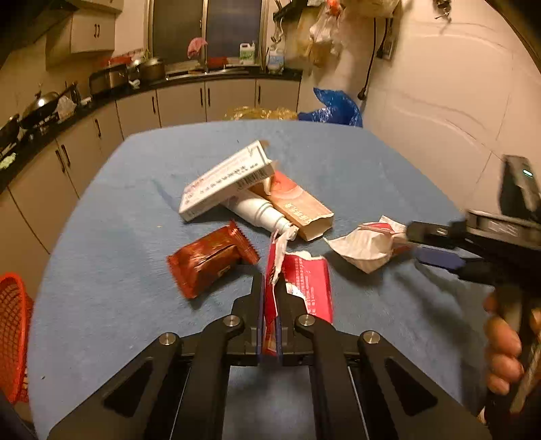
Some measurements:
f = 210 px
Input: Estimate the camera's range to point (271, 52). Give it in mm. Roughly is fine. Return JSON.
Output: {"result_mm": 1366}
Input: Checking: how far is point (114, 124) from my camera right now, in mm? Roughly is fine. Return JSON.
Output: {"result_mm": 1087}
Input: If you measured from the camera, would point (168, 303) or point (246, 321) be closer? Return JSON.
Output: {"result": "point (246, 321)"}
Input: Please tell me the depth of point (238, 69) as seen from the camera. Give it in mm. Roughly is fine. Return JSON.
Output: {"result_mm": 1351}
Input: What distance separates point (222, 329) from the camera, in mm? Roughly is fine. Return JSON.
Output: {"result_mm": 74}
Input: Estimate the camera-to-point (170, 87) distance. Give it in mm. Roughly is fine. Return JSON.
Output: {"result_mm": 1117}
